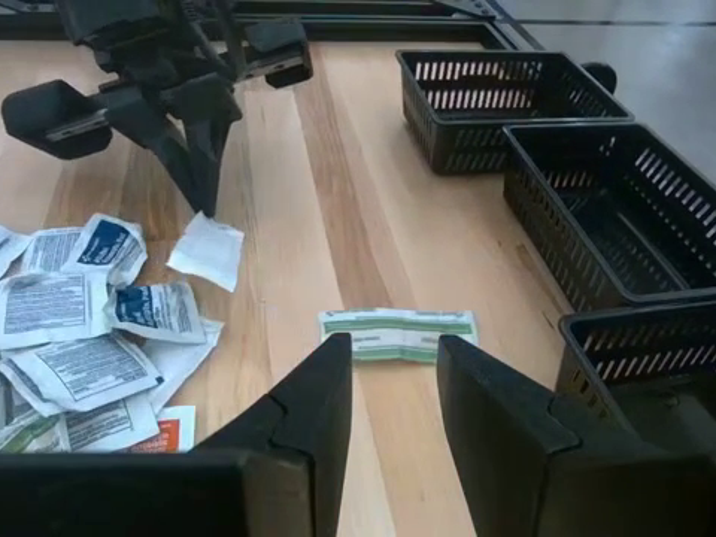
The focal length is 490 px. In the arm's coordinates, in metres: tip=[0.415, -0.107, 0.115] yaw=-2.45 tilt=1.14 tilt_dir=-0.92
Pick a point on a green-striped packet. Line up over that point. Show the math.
Green-striped packet: at (397, 336)
Spot straight below the gripper: (347, 528)
Error right in the picture ≈ 0.026 m
Error up in the picture ≈ 0.097 m
Picture right, in the arm's axes = (cos(yaw), sin(yaw)) = (cos(-2.45), sin(-2.45)) = (-0.770, -0.638)
Picture up, in the arm's axes = (-sin(yaw), cos(yaw)) = (0.638, -0.770)
Move = error right * picture right + error up * picture up = 0.026 * (-0.770, -0.638) + 0.097 * (0.638, -0.770) = (0.042, -0.091) m
New position = tip + move = (0.415, -0.107) + (0.042, -0.091) = (0.457, -0.198) m
Length of the move = sqrt(0.042^2 + (-0.091)^2) = 0.100 m
Lined up before the move (within 0.02 m)? 0.100 >= 0.02, so no
